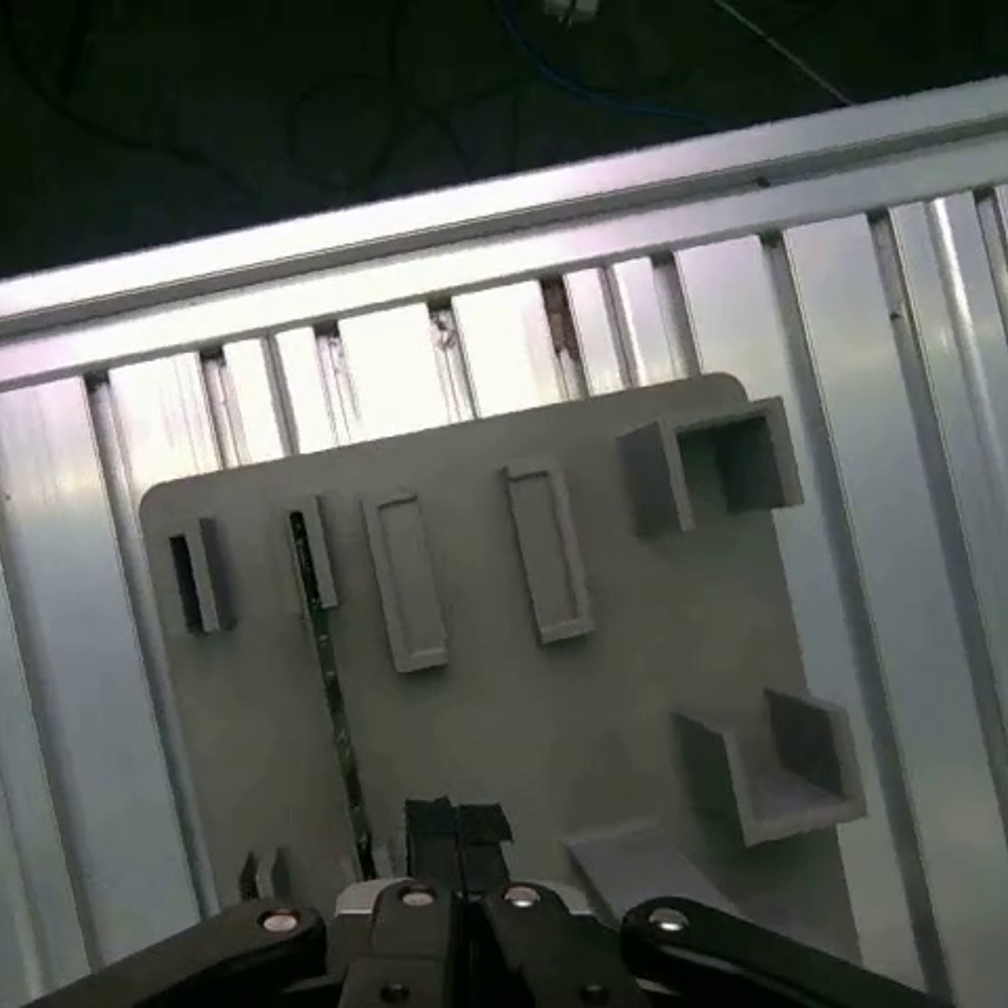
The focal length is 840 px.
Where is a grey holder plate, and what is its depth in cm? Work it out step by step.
Pixel: (523, 639)
Endpoints: (183, 735), (798, 659)
Apparent size = √((798 - 183)² + (735 - 659)²) = 620 px
Actual size ≈ 20.7 cm
Depth = focal length · actual size / apparent size = 840 · 20.7 / 620 = 28.0 cm
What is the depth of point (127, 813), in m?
0.278
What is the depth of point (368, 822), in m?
0.273
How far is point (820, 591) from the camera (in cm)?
28.6
